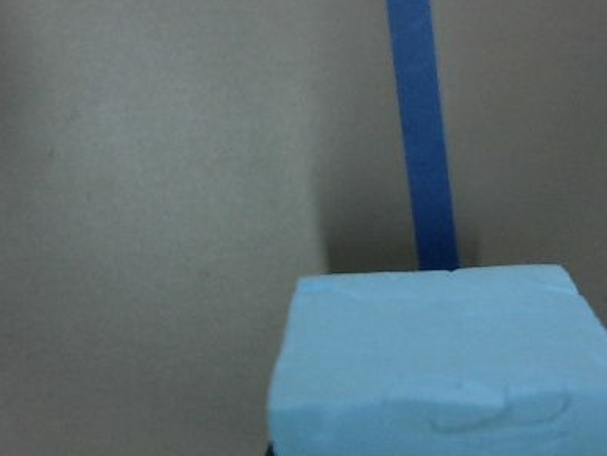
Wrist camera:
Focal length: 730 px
**Which sits further from the lens, point (x=111, y=28) or point (x=60, y=377)?**
Point (x=60, y=377).

**Is distance camera to point (x=106, y=241) smaller than 10 cm?**
No.

**Is point (x=67, y=430) at a shallower depth than point (x=77, y=147)?**
No.

**How far apart, point to point, are point (x=111, y=28) and point (x=177, y=281) in cm?**
Approximately 6.5 cm.

**Where along the depth axis is point (x=537, y=309), counting from the camera in cm?**
Approximately 13.9 cm.

**how far is it point (x=67, y=430) to point (x=77, y=147)
Answer in cm.**
Approximately 8.1 cm.

